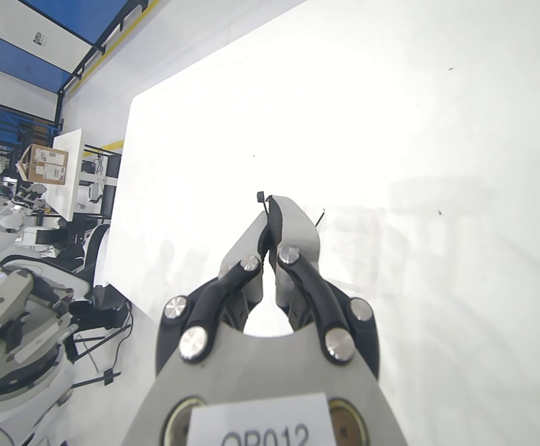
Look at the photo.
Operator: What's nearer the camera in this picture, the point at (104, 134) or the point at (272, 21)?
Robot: the point at (272, 21)
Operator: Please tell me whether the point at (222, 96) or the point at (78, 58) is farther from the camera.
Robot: the point at (78, 58)
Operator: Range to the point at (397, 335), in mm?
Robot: ~188 mm
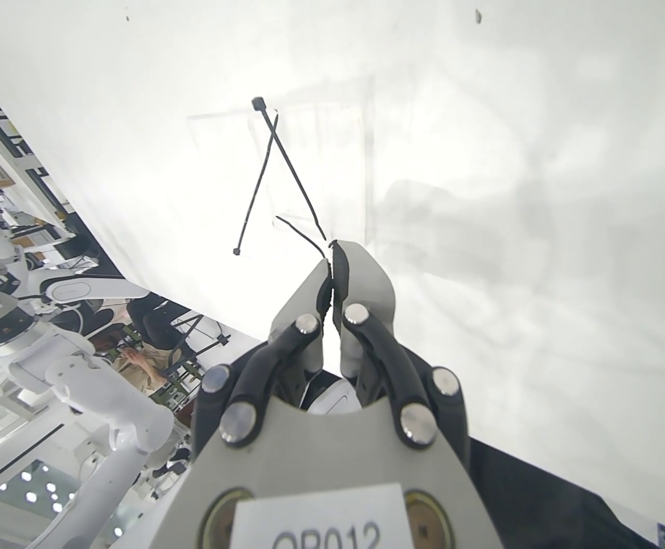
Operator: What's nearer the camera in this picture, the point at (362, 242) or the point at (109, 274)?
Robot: the point at (362, 242)
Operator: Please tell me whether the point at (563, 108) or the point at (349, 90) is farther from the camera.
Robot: the point at (349, 90)
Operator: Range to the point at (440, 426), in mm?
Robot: ~60 mm
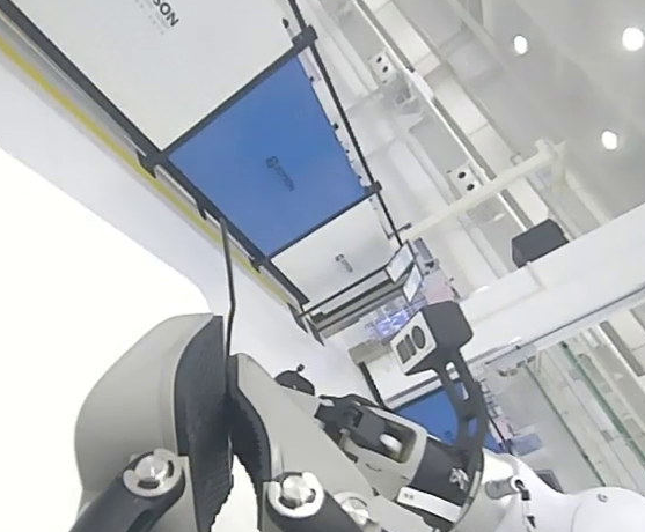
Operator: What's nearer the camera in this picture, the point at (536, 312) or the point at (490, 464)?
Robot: the point at (490, 464)
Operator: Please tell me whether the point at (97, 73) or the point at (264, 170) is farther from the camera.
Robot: the point at (264, 170)
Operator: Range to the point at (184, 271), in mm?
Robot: ~2420 mm
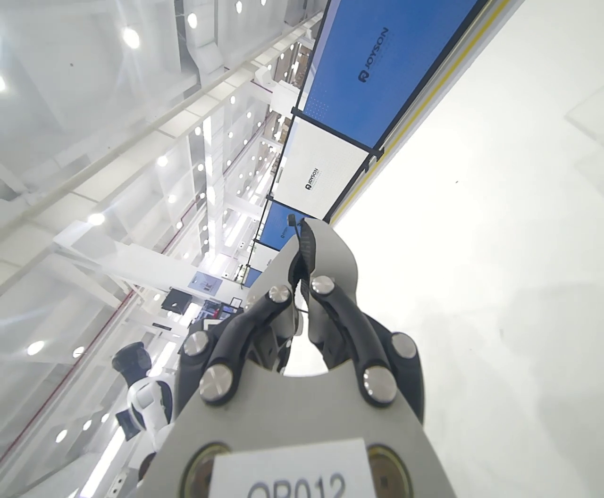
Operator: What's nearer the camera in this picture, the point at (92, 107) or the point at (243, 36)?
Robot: the point at (92, 107)
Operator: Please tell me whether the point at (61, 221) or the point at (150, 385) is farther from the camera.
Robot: the point at (61, 221)
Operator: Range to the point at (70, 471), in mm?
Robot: ~4599 mm
